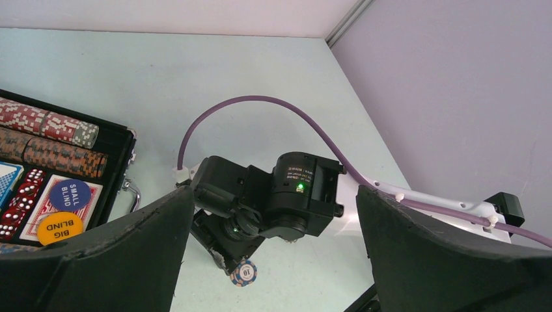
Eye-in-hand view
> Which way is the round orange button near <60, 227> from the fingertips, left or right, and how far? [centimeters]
Around 28.8 centimeters to the left.
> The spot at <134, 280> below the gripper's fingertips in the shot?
Yes.
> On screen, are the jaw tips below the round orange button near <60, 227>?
No.
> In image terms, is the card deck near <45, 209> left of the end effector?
Yes
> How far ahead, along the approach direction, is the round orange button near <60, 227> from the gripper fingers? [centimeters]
Estimated 8.2 centimeters.
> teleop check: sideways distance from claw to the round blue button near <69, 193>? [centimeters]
From here, 29.1 centimeters to the left.
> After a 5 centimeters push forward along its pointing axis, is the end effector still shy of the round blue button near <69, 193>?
Yes
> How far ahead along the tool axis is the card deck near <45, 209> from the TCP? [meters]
Still 0.102 meters.
